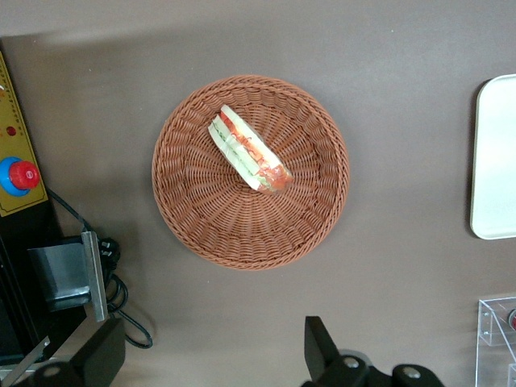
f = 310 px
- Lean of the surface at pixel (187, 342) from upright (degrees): 90 deg
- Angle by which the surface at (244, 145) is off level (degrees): 45 deg
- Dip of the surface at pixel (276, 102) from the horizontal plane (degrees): 63 deg
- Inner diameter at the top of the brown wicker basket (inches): 10.8 in
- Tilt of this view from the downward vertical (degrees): 14 deg
